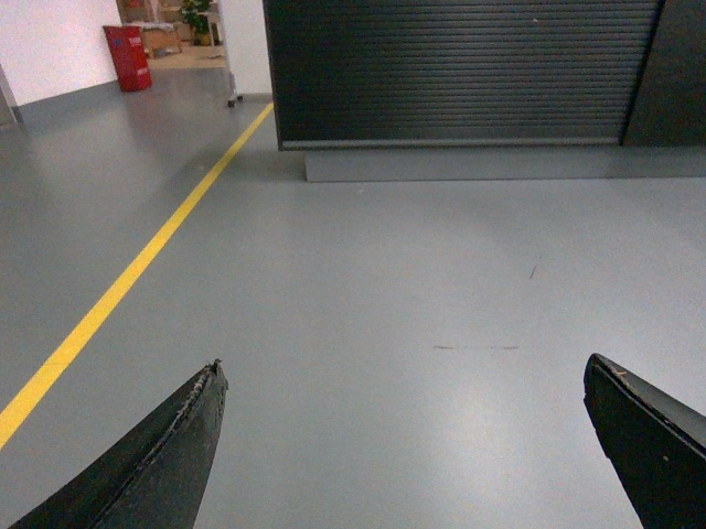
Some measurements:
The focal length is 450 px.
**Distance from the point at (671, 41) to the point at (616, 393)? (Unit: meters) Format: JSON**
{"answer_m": 1.95}

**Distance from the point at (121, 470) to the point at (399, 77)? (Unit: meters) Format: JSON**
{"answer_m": 1.71}

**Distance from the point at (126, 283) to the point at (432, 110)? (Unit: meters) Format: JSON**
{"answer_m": 1.20}

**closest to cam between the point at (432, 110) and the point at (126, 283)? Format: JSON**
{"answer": "point at (126, 283)"}

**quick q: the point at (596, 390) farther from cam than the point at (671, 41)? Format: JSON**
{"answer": false}

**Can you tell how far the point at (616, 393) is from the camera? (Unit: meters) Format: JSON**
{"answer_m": 0.09}

